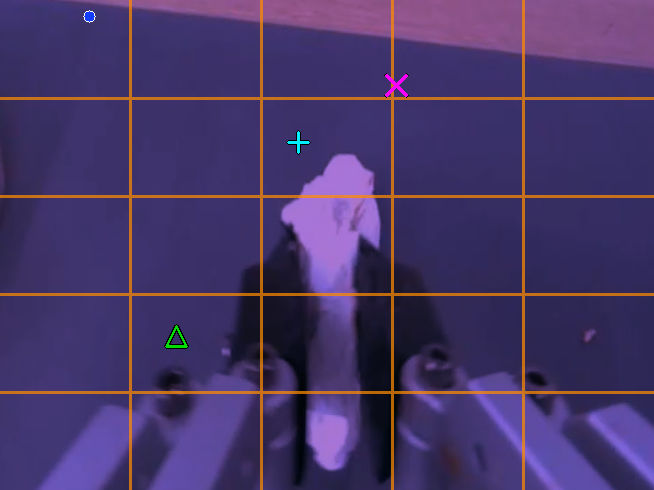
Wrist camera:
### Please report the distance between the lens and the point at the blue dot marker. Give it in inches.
Approximately 6.7 inches.

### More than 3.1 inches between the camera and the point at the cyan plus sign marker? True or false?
True.

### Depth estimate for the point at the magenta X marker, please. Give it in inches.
Approximately 6.7 inches.

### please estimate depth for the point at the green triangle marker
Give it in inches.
Approximately 4.9 inches.

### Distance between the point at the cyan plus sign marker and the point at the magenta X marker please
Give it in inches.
Approximately 1.7 inches.

